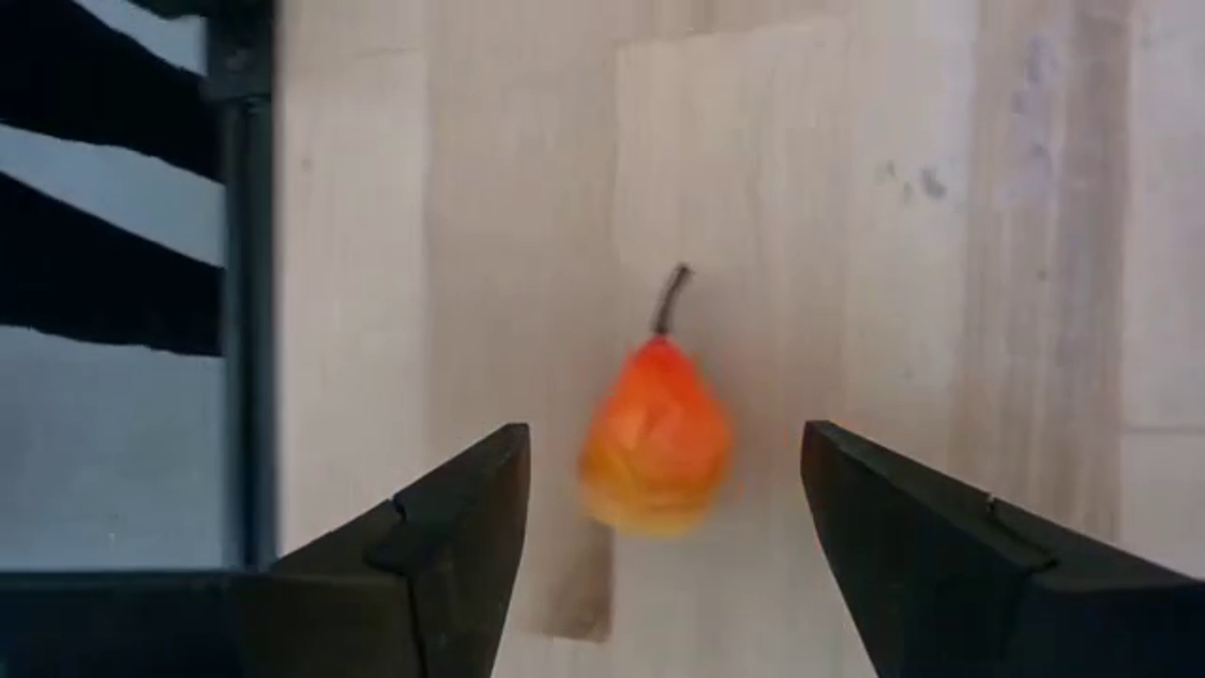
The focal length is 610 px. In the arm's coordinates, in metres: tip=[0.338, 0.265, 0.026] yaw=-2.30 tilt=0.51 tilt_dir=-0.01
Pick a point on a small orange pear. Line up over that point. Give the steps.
Small orange pear: at (654, 437)
Where the gripper would land: (663, 444)
Gap right in the image ≈ -0.002 m
Gap up in the image ≈ 0.001 m
Image right, in the arm's axes = (cos(yaw), sin(yaw)) = (cos(-2.30), sin(-2.30)) = (-0.666, -0.746)
Image up, in the arm's axes = (-sin(yaw), cos(yaw)) = (0.746, -0.666)
Move = gap right × image right + gap up × image up = -0.002 × (-0.666, -0.746) + 0.001 × (0.746, -0.666) = (0.002, 0.001) m
New position = tip + move = (0.338, 0.265) + (0.002, 0.001) = (0.340, 0.266) m
Distance to move = √(0.002² + 0.001²) = 0.002 m
Lined up before the move (within 0.02 m)? 0.002 < 0.02, so yes
